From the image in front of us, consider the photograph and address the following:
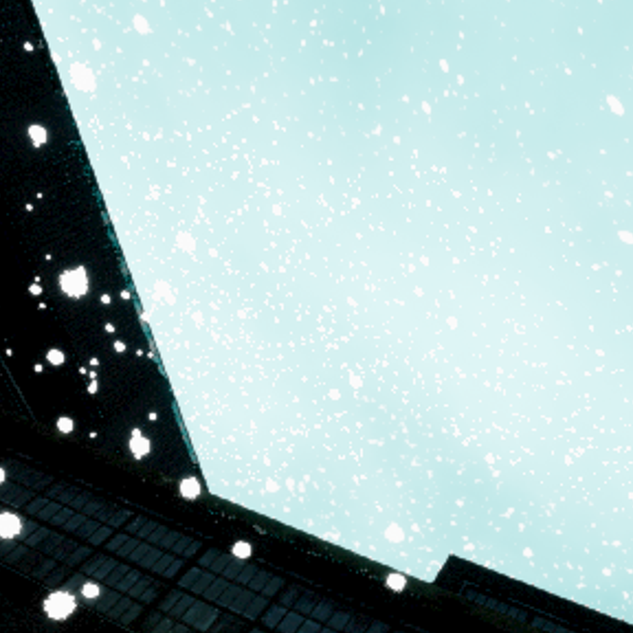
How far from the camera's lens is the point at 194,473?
25.1m

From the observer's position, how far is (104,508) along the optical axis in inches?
380

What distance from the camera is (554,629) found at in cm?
1006

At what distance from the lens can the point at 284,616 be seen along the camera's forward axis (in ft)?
25.4

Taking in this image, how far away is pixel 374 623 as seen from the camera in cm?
748

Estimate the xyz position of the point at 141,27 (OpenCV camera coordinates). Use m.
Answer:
(-1.00, -1.69, 5.03)

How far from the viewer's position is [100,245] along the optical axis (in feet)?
66.9

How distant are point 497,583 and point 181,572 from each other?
5.30m

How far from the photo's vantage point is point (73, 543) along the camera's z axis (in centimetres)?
920

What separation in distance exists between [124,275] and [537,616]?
14.9 meters

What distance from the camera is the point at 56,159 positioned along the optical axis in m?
19.0

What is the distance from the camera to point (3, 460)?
10771 millimetres

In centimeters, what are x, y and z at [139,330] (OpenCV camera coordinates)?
(-494, 63, 2197)

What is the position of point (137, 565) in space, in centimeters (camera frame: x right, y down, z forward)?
(-217, 309, 873)
